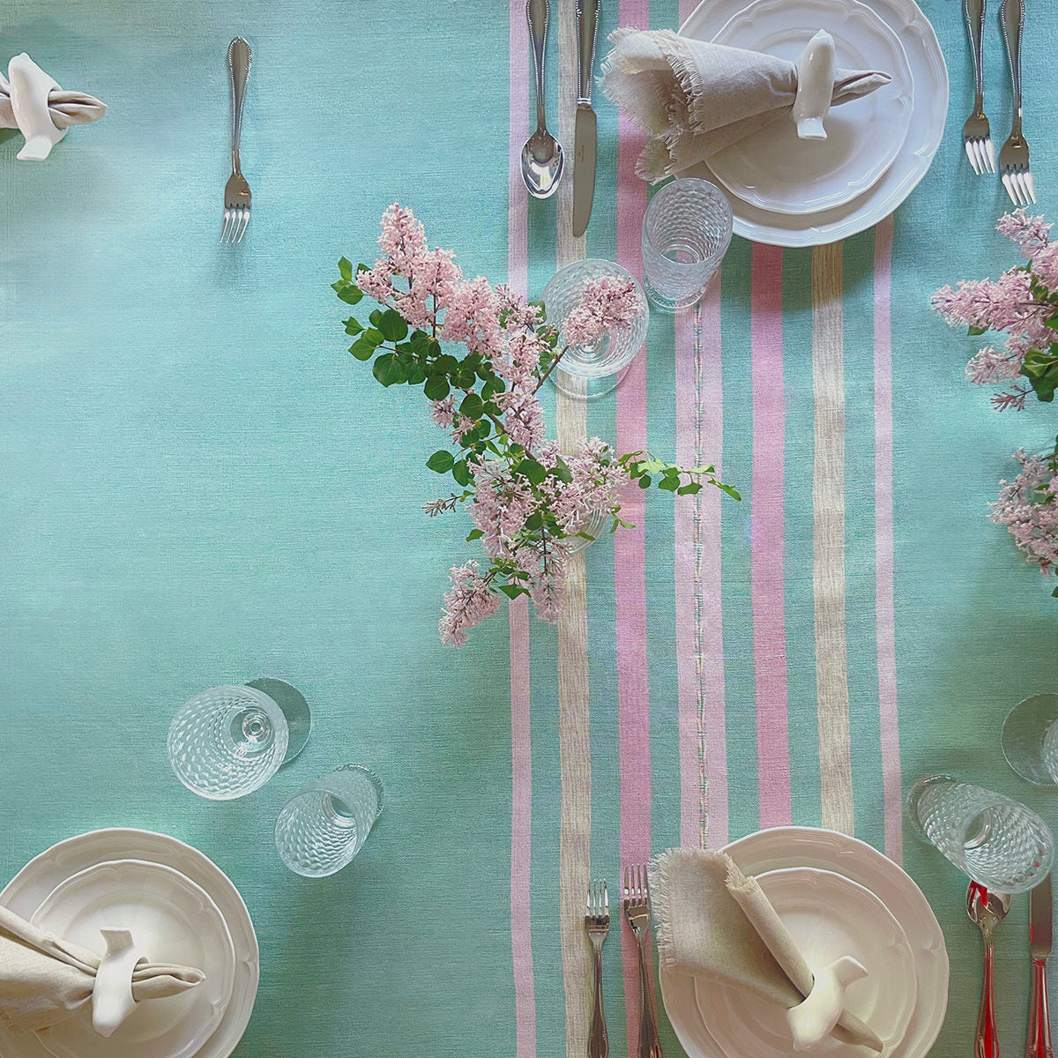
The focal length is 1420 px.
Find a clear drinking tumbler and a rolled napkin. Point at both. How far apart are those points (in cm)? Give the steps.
Clear drinking tumbler: pixel (683, 242), depth ~ 123.7 cm
Rolled napkin: pixel (704, 94), depth ~ 119.2 cm
Difference in the image plane ~ 11.5 cm
Depth difference = 123.7 - 119.2 = 4.5 cm
Total distance = sqrt(difference in the image plane**2 + depth difference**2) = sqrt(11.5**2 + 4.5**2) = 12.3 cm
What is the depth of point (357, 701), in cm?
126.1
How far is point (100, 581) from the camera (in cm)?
128.1
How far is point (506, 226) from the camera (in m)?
1.279
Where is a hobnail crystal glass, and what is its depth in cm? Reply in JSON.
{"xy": [603, 351], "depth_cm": 123.5}
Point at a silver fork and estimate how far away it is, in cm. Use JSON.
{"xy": [237, 179], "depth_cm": 128.2}
